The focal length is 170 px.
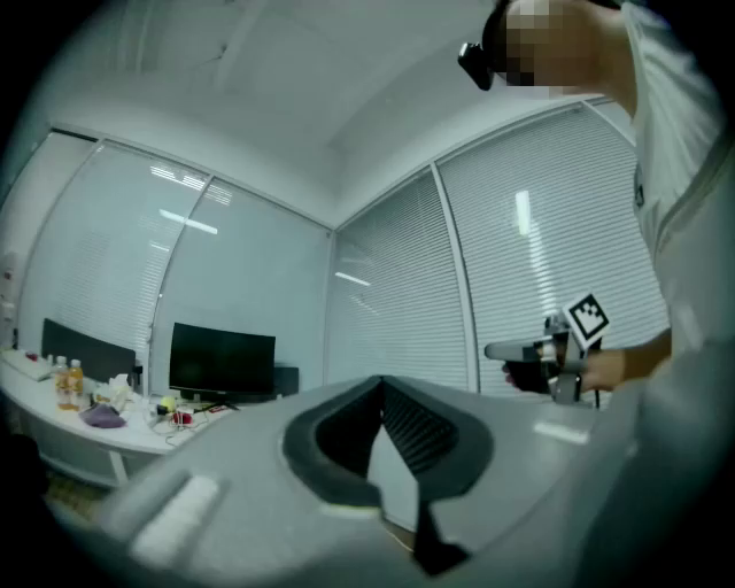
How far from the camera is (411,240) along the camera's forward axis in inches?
39.94

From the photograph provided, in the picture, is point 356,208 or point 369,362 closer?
point 369,362

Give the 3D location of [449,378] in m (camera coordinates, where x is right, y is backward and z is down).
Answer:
(0.357, -0.707, 0.393)

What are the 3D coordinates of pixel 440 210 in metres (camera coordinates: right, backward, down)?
(0.397, -0.904, -0.473)

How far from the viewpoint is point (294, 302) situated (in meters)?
1.317

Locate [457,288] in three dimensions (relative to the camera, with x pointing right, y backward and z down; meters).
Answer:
(0.409, -0.773, -0.019)

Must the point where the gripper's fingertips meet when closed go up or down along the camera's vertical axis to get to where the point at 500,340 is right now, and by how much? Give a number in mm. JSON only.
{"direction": "down", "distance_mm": 143}

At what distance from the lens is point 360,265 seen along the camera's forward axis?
1.311m

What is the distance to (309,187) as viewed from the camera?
5.187ft

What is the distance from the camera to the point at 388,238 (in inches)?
45.39

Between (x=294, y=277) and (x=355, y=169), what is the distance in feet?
4.469

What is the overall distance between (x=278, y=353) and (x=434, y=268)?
3.920 ft

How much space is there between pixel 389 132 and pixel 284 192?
121.5 cm

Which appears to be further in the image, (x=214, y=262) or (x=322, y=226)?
(x=322, y=226)

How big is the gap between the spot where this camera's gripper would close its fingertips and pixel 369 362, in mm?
1025

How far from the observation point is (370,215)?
1.355 meters

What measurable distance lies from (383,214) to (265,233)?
3.092 ft

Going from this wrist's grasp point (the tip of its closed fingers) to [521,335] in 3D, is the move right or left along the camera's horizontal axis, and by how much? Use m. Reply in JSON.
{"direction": "right", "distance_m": 0.586}

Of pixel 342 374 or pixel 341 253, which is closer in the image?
pixel 342 374

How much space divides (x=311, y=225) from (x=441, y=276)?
4.298ft

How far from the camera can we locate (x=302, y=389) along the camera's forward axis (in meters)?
1.201

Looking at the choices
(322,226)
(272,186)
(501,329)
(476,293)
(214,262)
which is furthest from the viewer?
(322,226)

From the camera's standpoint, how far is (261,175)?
4.001ft

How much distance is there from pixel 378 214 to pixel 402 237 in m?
0.364

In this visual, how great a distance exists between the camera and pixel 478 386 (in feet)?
2.009

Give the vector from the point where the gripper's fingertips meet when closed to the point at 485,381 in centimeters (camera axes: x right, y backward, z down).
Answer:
(46.8, -49.3, 32.1)

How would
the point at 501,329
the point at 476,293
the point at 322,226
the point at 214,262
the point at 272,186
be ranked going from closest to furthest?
1. the point at 501,329
2. the point at 476,293
3. the point at 214,262
4. the point at 272,186
5. the point at 322,226
